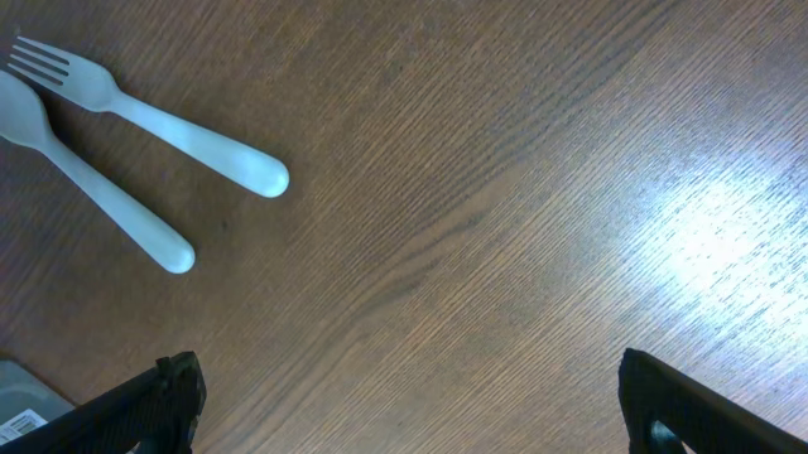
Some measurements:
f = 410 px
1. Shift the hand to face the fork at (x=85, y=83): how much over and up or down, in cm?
17.5 to the left, then 5.0 up
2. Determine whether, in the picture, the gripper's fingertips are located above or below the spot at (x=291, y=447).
above
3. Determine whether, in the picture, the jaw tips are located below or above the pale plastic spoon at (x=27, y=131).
below
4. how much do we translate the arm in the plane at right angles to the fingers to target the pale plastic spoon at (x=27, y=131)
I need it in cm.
21.2 to the left, then 2.4 up
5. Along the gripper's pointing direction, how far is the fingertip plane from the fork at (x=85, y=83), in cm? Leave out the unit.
16.2
